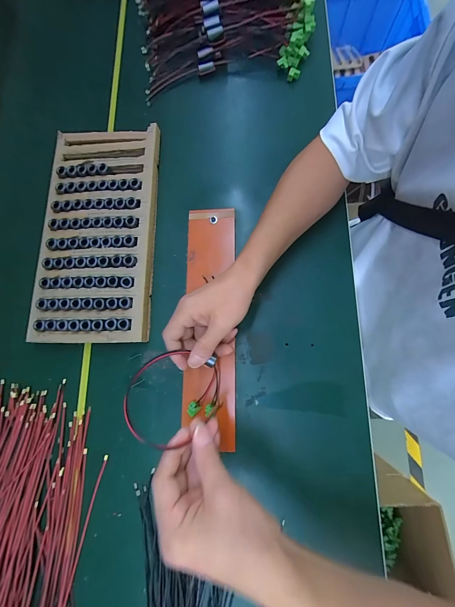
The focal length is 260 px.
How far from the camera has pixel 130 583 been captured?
325mm

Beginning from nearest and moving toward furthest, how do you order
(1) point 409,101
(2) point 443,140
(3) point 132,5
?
(2) point 443,140
(1) point 409,101
(3) point 132,5

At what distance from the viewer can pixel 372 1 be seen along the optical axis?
0.891m

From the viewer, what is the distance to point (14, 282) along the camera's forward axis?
708 millimetres

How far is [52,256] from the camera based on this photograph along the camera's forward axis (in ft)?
1.304

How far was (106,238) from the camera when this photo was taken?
1.277 feet

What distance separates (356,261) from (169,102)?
437mm

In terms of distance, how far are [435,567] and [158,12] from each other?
147.7cm

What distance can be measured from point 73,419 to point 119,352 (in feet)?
0.367

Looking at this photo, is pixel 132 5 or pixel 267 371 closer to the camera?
pixel 267 371

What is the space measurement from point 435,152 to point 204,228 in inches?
11.04

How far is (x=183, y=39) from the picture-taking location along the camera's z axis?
460 millimetres

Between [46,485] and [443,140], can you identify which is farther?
[46,485]

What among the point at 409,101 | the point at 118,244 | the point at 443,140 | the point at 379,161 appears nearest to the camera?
the point at 443,140

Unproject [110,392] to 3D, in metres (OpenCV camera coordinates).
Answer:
(-0.169, 0.128, 0.376)

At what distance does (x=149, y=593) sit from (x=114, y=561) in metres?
0.057

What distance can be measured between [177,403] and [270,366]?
0.477ft

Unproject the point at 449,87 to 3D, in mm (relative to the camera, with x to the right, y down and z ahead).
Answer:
(179, -174, 210)

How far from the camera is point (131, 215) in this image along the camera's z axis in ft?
1.304

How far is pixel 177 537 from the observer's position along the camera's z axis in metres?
0.202

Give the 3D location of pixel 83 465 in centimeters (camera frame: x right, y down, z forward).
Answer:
(-19.7, 22.1, 35.6)

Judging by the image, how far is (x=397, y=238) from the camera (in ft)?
0.973

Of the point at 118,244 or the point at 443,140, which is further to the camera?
the point at 118,244
